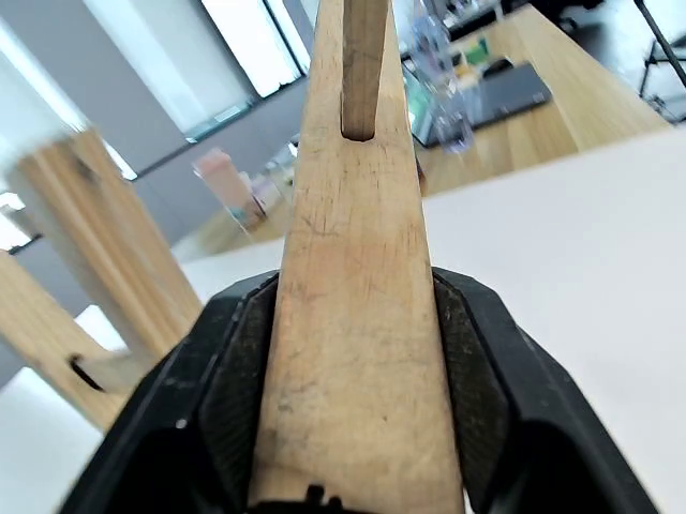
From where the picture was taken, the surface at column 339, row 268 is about 0.088m away.
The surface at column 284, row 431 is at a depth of 0.067m.
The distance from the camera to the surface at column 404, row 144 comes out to 0.115m.
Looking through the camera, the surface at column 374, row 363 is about 0.074m away.
